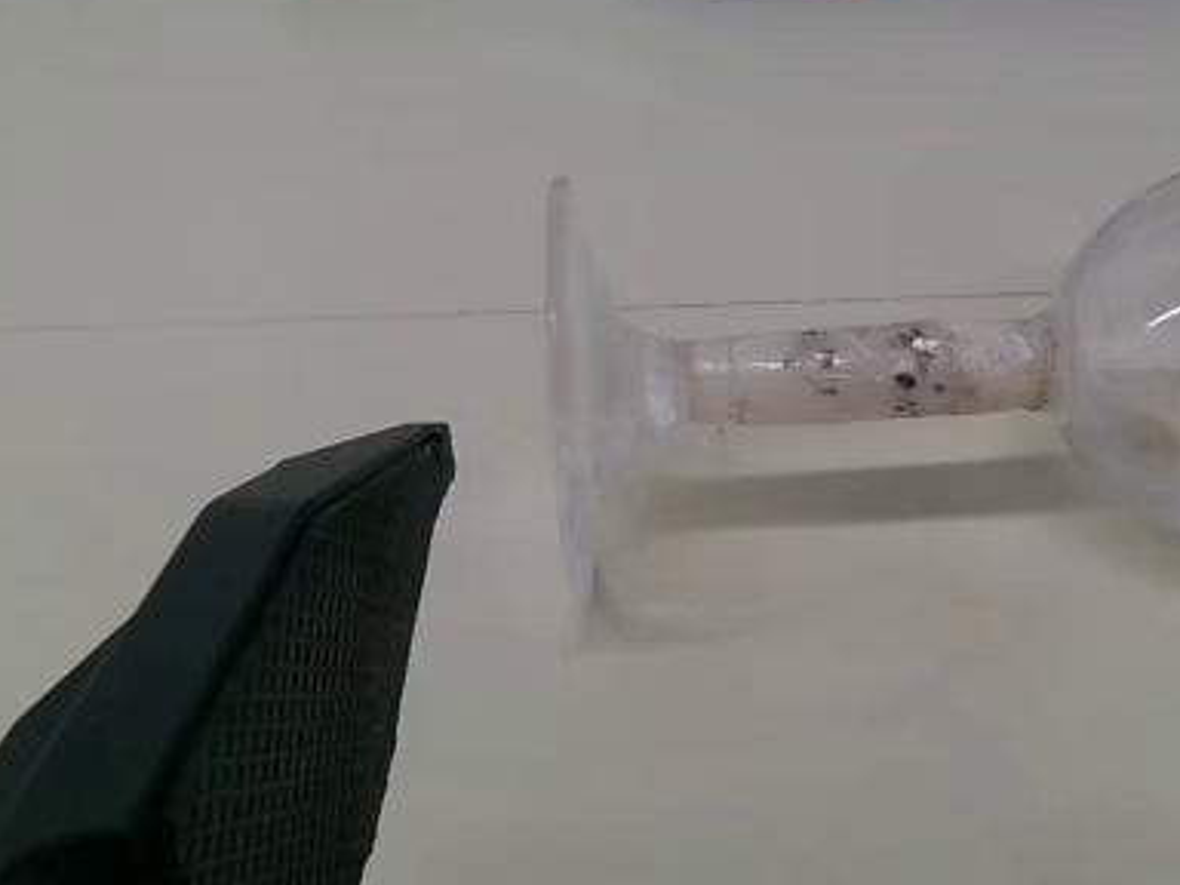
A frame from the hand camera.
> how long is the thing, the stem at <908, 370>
My estimate is 6.5 cm.
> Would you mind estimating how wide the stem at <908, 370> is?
Maybe 1.7 cm.
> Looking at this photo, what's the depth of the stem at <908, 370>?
Its depth is about 21.4 cm.
